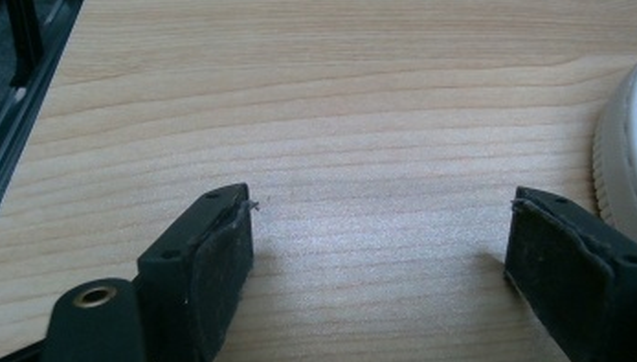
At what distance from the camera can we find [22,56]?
1.217 m

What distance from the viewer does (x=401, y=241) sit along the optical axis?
0.109 meters

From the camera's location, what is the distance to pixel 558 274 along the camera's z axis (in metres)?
0.072

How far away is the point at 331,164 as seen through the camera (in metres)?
0.123

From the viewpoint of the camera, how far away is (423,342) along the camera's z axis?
9.5 centimetres

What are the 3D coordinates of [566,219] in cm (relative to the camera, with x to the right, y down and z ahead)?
(4.7, 0.7, 7.2)

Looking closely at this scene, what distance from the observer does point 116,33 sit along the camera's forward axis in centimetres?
15.7

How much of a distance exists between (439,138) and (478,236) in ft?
0.112

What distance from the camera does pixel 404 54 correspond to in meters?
0.146

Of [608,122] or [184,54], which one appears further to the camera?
[184,54]

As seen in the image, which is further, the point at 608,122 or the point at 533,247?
the point at 608,122

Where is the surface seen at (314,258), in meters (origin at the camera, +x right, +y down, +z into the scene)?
(-0.001, 0.021, 0.108)

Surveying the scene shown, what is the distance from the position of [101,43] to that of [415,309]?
0.477 ft

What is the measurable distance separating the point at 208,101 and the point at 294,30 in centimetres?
4.5

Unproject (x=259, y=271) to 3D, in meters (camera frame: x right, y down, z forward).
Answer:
(-0.015, 0.024, 0.107)

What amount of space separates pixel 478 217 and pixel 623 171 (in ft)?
0.126

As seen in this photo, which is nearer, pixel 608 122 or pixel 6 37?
pixel 608 122

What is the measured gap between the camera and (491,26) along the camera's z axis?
151mm

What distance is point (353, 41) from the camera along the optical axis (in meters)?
0.150

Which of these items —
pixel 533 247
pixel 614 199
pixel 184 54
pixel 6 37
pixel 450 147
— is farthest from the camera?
pixel 6 37

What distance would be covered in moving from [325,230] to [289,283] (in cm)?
1.8

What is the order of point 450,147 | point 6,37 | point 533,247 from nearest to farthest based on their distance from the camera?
1. point 533,247
2. point 450,147
3. point 6,37
